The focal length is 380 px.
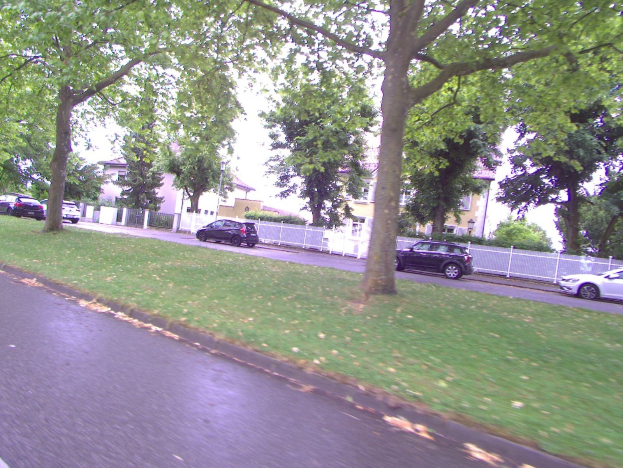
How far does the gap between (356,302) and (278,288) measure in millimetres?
1875

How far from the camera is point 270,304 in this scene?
7.12 meters

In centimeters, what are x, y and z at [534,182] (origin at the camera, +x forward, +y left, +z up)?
(2295, -1313, 292)

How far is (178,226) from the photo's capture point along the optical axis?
31296mm

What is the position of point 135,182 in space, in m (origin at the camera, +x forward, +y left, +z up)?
(37.47, 17.23, 4.78)

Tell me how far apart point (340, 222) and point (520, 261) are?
41.7 feet

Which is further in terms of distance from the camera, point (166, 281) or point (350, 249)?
point (350, 249)

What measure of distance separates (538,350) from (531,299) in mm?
7027

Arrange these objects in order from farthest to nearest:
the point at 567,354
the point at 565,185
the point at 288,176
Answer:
1. the point at 288,176
2. the point at 565,185
3. the point at 567,354

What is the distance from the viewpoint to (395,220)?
806cm

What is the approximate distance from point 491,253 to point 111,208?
104ft

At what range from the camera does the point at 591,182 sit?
2100 cm

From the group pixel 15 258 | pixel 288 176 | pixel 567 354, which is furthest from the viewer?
pixel 288 176

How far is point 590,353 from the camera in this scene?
228 inches

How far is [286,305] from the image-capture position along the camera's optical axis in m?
7.14

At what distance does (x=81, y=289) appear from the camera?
7.21m

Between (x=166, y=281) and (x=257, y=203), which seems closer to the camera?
(x=166, y=281)

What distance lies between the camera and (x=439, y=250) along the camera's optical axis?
1723 cm

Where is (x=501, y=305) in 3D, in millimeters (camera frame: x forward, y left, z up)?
(8840, -4367, -1587)

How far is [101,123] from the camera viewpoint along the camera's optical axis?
62.5 ft

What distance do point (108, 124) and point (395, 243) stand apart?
21666mm

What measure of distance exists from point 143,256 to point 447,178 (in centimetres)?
1819

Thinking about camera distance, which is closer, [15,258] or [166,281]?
[166,281]
